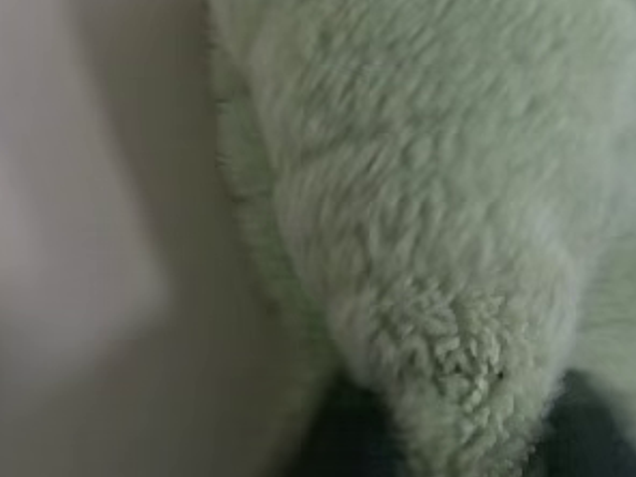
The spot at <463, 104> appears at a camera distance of 7 cm.
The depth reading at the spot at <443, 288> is 7 cm.
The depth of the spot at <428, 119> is 7 cm.
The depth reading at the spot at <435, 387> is 7 cm.
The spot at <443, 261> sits 7 cm from the camera.
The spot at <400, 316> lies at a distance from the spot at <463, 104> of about 2 cm.
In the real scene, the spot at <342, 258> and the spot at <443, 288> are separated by 1 cm, point to point.
